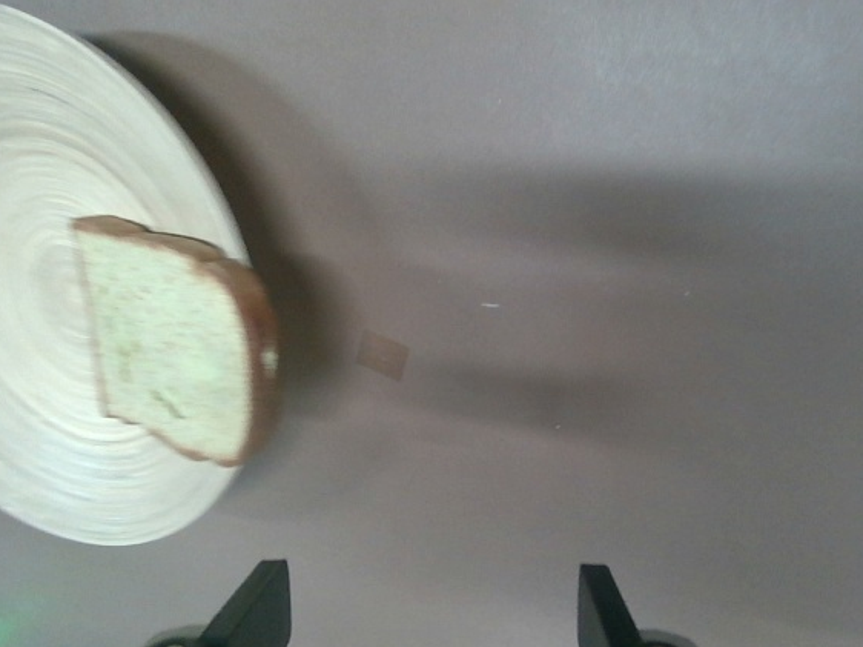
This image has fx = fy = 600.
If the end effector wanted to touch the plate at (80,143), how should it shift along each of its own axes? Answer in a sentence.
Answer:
The gripper should go 208 mm to the left, 165 mm up and 185 mm forward.
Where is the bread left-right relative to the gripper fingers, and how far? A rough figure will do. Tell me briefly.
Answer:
Around 142 mm to the left.
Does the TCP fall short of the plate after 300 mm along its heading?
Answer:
nope
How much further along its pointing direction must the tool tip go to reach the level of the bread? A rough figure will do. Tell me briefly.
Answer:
157 mm in the pointing direction.
